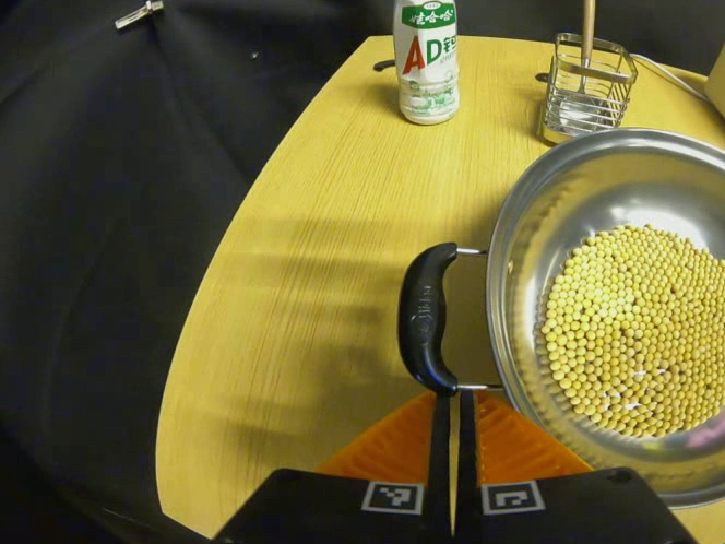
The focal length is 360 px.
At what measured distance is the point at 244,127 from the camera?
664 mm

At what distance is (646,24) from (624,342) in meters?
0.686

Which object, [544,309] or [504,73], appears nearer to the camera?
[544,309]

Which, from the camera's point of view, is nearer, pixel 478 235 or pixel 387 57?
pixel 478 235

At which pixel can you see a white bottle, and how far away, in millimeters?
(425,42), 236 millimeters

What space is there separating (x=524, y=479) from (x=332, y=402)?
0.145 metres

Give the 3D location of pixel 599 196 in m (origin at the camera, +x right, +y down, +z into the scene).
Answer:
(0.166, -0.060, 0.204)

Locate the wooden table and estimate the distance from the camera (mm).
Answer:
(312, 205), 292 mm

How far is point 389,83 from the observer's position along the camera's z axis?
38.2 centimetres

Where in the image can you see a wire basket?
[586,91]

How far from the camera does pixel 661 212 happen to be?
199 mm

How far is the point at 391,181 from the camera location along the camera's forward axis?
0.291 meters

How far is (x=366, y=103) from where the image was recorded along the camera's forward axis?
36.3 cm

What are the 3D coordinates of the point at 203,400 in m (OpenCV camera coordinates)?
(-0.120, 0.104, 0.219)

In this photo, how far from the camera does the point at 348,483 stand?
7.8 cm

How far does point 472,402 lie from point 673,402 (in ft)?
0.489

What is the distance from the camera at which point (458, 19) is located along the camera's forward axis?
1.500 feet

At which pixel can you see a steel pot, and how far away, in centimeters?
(629, 177), 19.3 centimeters

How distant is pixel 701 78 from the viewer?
0.312 meters

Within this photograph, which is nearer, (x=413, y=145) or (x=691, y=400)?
(x=691, y=400)

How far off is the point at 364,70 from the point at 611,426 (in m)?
0.514
